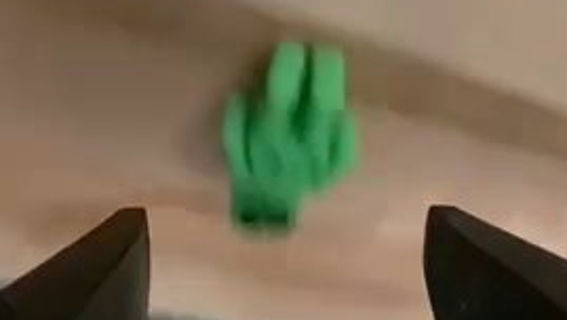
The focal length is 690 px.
- Estimate the distance from the camera to the point at [140, 1]. Report lengths in metres.
- ~0.087 m
- Relative to the camera, is the point at [367, 112] farther off than the point at [119, 293]? Reply YES or NO.
- YES
- I want to know how far the point at [20, 215] is from the camera. Report lengths in metres.
- ~0.128 m
- Please report the distance between the lens and the point at [519, 148]. Report lengths in metres.
- ~0.113 m
- Estimate how far from the lens the point at [148, 169] is. Report lengths in metres.
- ~0.117 m
- What's the depth of the point at [380, 123] in this frame? Report lengths in metres.
- ~0.108 m
